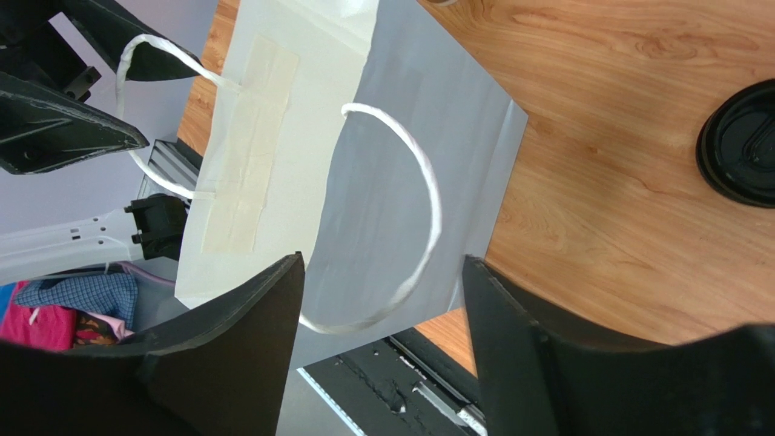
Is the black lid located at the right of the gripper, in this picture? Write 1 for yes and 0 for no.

1

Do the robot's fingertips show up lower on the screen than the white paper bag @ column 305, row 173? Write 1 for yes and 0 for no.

1.

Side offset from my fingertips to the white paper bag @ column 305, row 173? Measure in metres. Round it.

With respect to the gripper tips, the lateral displacement of the white paper bag is 0.06 m to the left.

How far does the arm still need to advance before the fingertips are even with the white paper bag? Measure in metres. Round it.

Ignoring sideways offset, the white paper bag is ahead of the fingertips along the gripper's axis by 0.15 m.

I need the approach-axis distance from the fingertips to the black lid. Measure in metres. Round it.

In the gripper's forward direction, the gap from the tips to the black lid measures 0.14 m.

